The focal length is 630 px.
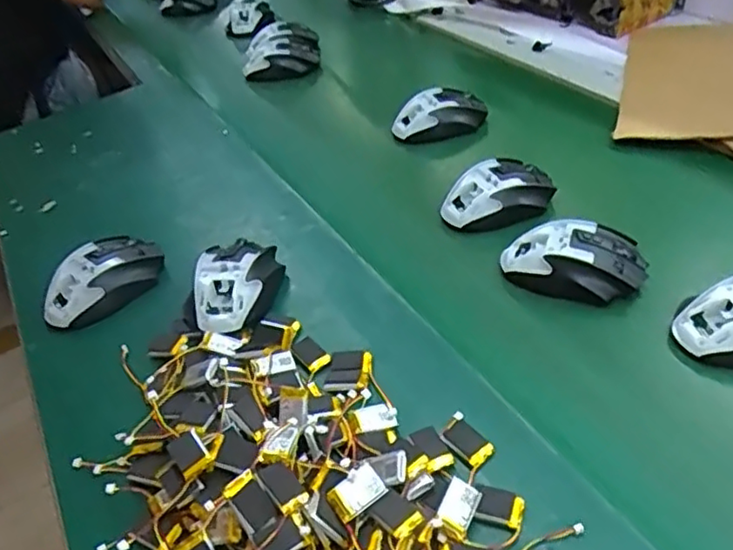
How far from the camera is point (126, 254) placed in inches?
23.48

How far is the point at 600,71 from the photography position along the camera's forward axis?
33.77 inches

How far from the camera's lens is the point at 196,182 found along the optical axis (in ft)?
2.368

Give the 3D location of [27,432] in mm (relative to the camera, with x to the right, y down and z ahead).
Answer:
(-817, 379, 1518)

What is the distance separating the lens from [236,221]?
0.657 m

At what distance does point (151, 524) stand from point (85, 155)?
0.589 m

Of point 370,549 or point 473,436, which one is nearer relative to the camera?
point 370,549

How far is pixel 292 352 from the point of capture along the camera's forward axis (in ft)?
1.647

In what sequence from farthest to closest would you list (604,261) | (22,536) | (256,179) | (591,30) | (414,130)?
1. (22,536)
2. (591,30)
3. (414,130)
4. (256,179)
5. (604,261)

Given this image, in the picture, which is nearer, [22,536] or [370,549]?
[370,549]

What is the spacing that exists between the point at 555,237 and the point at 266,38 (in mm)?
620

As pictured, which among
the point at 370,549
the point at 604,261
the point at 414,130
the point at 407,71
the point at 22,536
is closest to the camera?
the point at 370,549

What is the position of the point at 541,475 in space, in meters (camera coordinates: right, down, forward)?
(0.114, 0.130, 0.408)

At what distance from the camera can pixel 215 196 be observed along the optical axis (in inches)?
27.03

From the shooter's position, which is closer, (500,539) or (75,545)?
(500,539)

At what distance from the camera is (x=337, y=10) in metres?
1.259

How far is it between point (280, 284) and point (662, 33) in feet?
2.230

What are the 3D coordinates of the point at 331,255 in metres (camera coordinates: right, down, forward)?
(-0.033, -0.018, 0.592)

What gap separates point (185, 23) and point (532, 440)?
112.4 cm

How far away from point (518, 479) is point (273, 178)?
415 millimetres

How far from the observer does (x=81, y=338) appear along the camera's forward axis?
57.0cm

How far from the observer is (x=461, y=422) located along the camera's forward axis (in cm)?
43.8

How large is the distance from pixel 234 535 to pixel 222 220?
36.5cm
